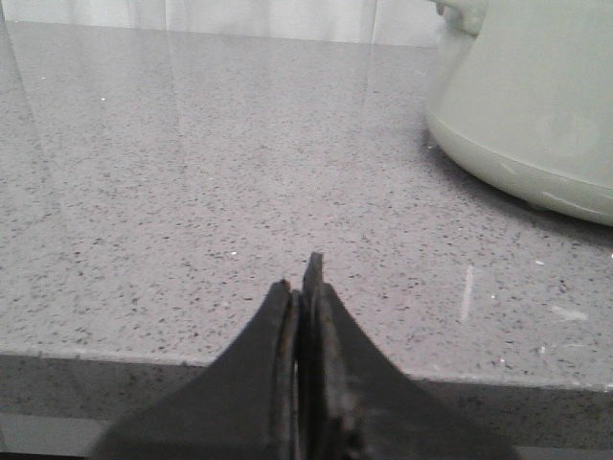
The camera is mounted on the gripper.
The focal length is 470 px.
The 3D distance between pixel (72,34) and pixel (105,17) comes to 7 cm.
The 3D distance between pixel (36,379) and pixel (184,110) comes to 29 cm.
The 3D distance between pixel (117,295) and pixel (317,247) comes to 10 cm.
From the lens, pixel (105,17) is about 73 cm away.
The nearer to the camera, of pixel (117,295) and pixel (72,34), is pixel (117,295).
